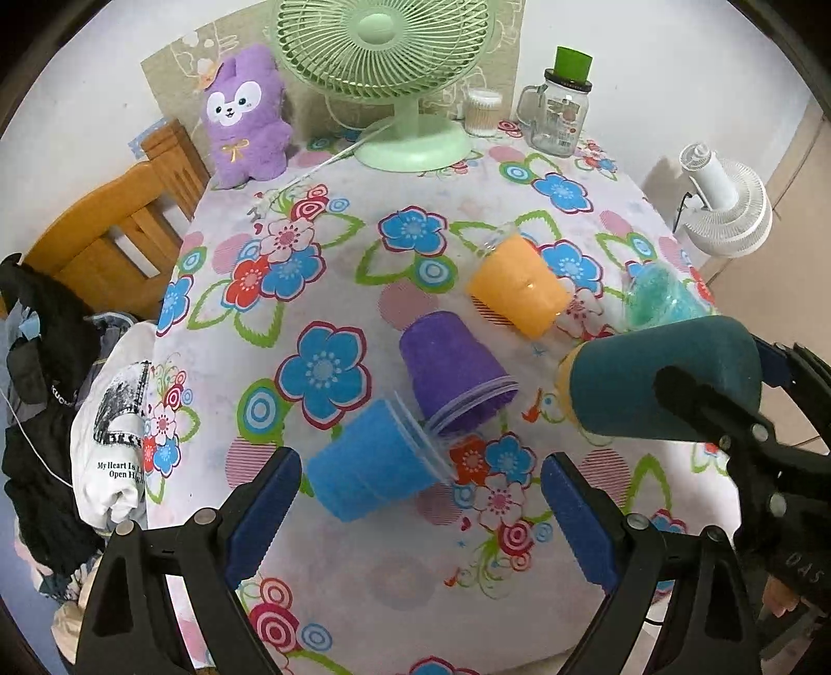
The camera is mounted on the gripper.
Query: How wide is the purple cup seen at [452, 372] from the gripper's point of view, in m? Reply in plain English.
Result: Width-wise, the purple cup seen at [452, 372] comes in at 0.058 m.
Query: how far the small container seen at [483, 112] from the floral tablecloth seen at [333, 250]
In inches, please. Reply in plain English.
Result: The distance of the small container seen at [483, 112] from the floral tablecloth seen at [333, 250] is about 13.2 in.
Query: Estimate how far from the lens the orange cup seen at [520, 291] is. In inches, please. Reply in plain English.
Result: Measured from the camera, the orange cup seen at [520, 291] is 9.1 in away.
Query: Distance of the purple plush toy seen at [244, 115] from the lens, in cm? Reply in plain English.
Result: Measured from the camera, the purple plush toy seen at [244, 115] is 28.7 cm away.
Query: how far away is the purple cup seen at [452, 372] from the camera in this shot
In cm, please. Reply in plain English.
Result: From where the picture was taken, the purple cup seen at [452, 372] is about 19.4 cm away.
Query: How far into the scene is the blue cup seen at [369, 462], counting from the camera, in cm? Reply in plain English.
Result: The blue cup seen at [369, 462] lies at roughly 17.6 cm from the camera.
